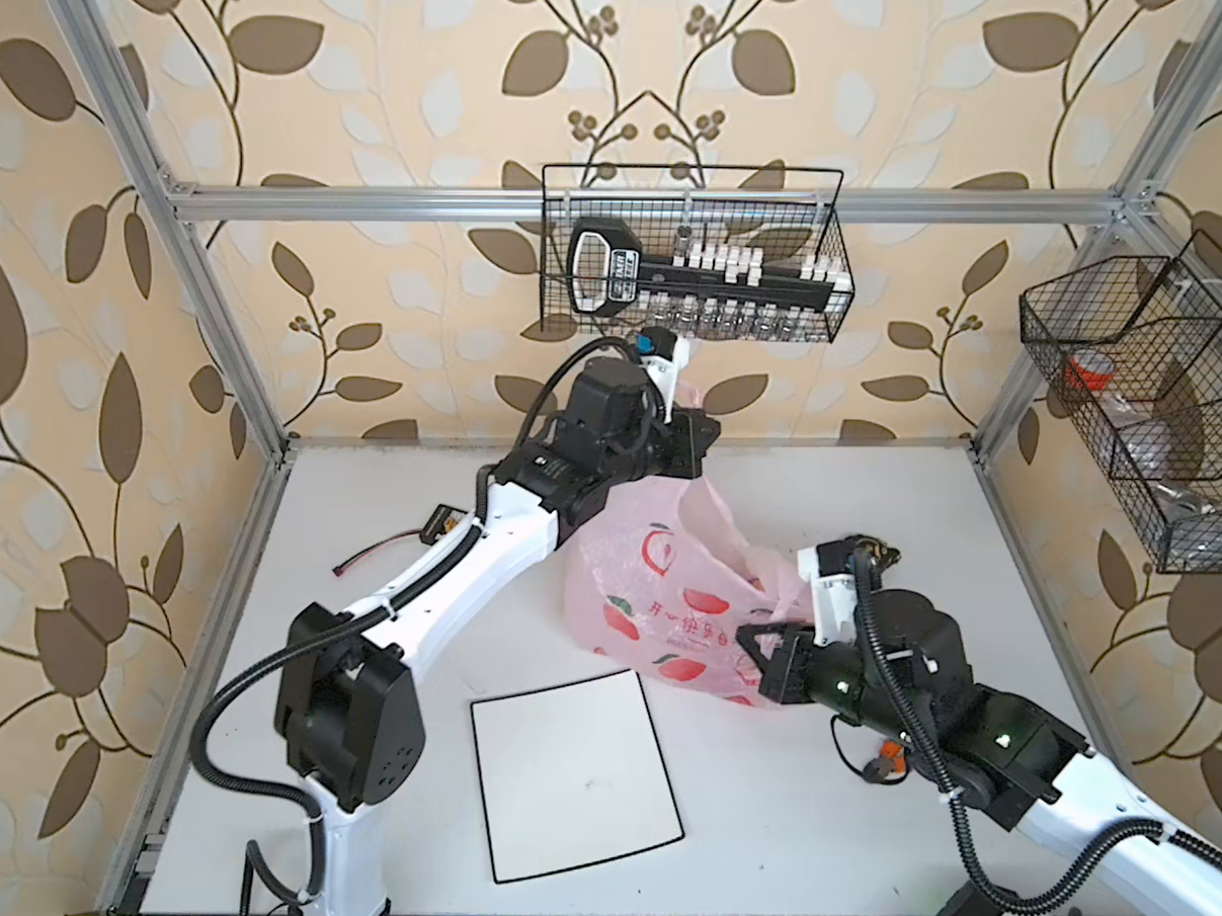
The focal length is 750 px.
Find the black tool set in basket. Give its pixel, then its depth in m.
(693, 288), 0.867 m
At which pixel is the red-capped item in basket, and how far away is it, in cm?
(1090, 376), 90.4 cm
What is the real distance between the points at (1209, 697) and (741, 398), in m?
0.700
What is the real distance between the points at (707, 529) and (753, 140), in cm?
47.2
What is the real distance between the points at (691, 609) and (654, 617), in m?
0.044
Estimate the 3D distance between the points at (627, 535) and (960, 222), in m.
0.607
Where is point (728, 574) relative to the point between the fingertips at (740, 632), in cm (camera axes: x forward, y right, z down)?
5.4, -0.2, -5.3
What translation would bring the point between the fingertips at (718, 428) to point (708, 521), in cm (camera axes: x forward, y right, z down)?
4.2, -0.4, 10.2
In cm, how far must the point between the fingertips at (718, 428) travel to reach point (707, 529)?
11.9
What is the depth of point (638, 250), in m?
0.839
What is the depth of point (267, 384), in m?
1.193
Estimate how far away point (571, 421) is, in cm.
64.6
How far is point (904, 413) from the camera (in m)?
1.221
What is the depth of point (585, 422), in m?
0.639
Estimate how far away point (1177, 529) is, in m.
0.644
